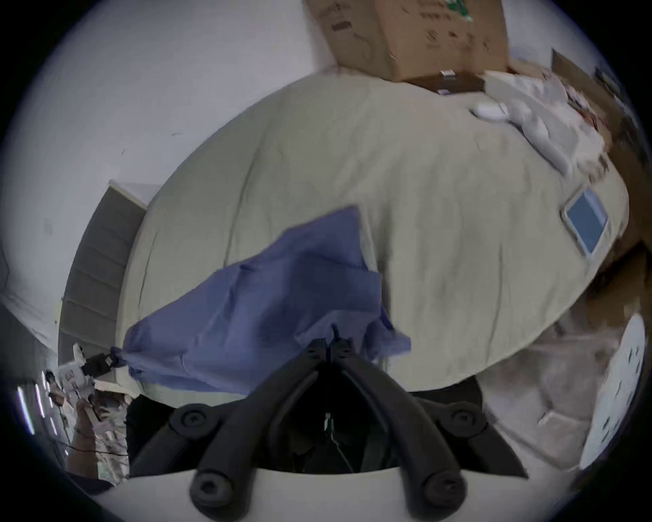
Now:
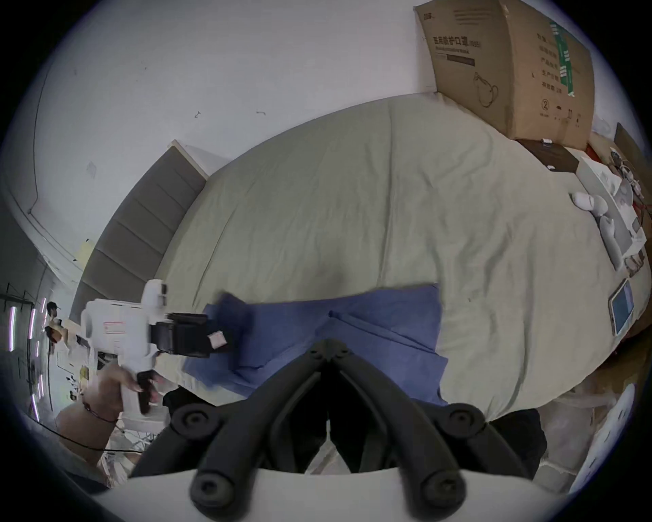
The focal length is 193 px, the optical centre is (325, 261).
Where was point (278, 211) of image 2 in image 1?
[181, 220]
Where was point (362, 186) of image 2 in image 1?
[235, 175]
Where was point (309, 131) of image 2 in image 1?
[216, 139]
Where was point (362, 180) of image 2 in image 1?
[236, 170]
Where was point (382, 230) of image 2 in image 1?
[239, 209]
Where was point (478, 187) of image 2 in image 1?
[336, 134]
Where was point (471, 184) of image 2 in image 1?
[329, 134]
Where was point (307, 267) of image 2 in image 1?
[191, 260]
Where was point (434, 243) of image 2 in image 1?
[277, 204]
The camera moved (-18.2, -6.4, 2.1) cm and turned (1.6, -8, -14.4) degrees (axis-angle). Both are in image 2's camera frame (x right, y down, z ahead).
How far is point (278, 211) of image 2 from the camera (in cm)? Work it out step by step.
Same point in image 1: (181, 220)
Lens distortion: too large to triangulate
Depth ≈ 47.5 cm
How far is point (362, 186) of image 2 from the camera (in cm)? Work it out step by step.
Same point in image 1: (235, 175)
Lens distortion: too large to triangulate
Depth ≈ 40.1 cm
